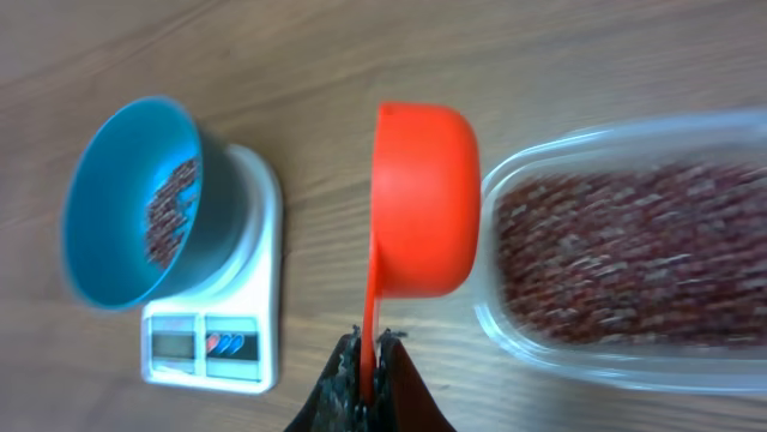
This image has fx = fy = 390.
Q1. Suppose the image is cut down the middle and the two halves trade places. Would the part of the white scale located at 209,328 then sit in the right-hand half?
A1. yes

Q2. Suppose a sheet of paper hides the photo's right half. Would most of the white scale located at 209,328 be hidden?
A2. no

